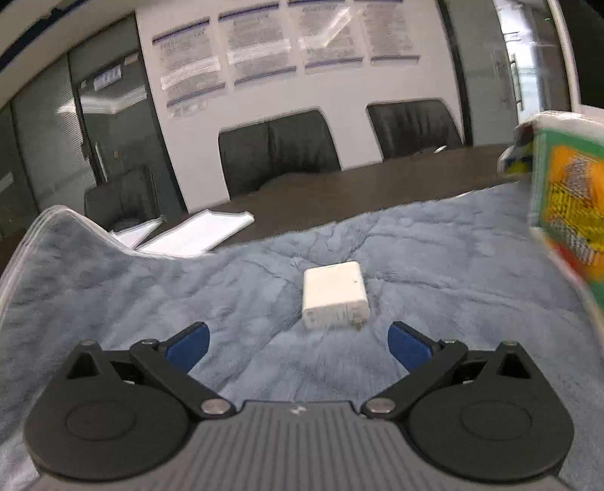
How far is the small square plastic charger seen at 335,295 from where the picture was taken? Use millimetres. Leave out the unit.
213
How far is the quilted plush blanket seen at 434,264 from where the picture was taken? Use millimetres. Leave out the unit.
230
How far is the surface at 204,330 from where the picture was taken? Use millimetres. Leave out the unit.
123
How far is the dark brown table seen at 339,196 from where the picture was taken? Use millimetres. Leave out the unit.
519
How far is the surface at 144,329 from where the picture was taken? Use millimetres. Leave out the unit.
233
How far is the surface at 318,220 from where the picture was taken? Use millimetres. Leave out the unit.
438
